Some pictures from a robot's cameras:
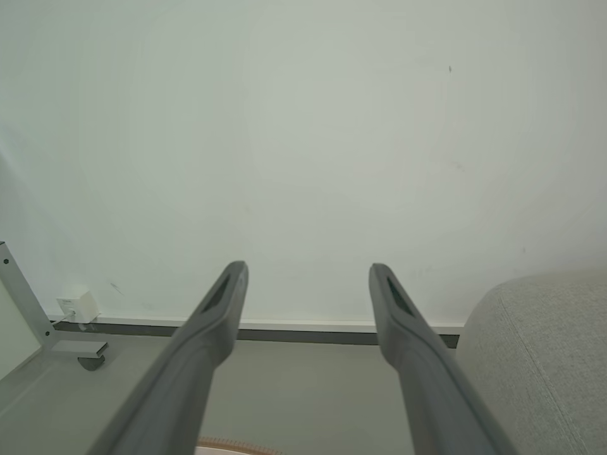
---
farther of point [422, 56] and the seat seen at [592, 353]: point [422, 56]
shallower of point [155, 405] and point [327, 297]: point [155, 405]
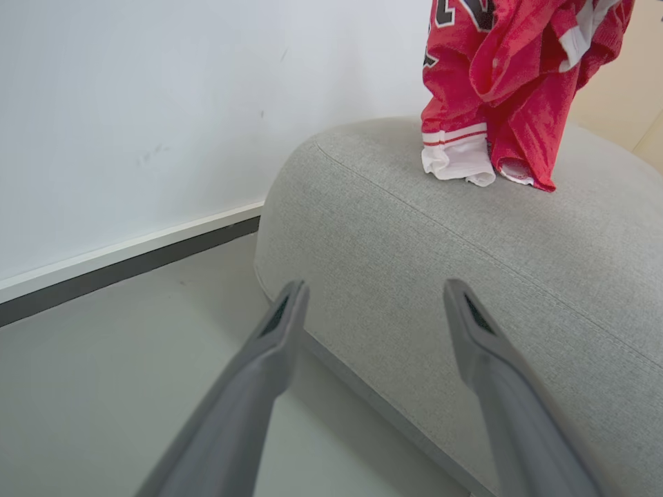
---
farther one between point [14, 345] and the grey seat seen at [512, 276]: point [14, 345]
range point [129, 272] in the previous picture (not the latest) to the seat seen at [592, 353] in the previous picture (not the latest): 37.4 inches
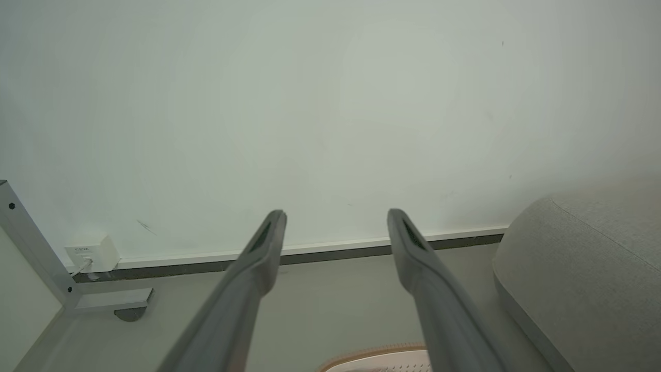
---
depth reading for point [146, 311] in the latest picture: 24.7 inches
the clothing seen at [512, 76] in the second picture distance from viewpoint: 10.9 inches
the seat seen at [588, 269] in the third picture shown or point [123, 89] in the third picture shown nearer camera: the seat seen at [588, 269] in the third picture shown
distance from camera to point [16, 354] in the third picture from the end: 29.5 inches
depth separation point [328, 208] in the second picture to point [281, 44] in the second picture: 7.7 inches
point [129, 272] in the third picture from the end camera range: 33.6 inches
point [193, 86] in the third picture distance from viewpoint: 20.0 inches
